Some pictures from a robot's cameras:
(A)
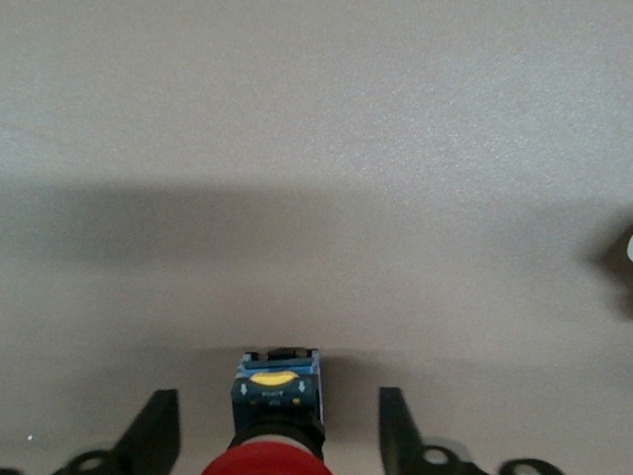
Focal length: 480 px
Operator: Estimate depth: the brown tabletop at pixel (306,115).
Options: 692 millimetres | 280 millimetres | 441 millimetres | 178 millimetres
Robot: 178 millimetres
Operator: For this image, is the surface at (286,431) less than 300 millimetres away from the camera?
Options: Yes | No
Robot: Yes
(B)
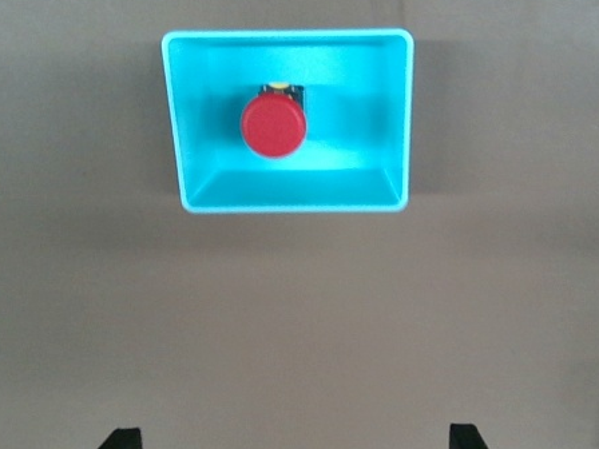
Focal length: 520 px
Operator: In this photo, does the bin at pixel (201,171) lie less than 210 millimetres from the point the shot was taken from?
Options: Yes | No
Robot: No
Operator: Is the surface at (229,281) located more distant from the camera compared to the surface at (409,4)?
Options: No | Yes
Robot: Yes
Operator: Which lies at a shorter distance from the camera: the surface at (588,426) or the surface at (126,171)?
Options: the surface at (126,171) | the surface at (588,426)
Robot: the surface at (126,171)
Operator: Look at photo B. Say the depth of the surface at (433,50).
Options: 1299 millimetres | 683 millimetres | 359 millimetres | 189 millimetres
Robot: 359 millimetres
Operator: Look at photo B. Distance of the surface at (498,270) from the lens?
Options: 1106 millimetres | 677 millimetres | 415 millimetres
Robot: 415 millimetres
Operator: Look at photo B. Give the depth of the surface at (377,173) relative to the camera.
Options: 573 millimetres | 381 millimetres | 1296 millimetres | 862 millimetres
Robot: 381 millimetres
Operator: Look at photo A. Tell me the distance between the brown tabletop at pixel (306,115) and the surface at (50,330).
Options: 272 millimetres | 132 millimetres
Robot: 132 millimetres
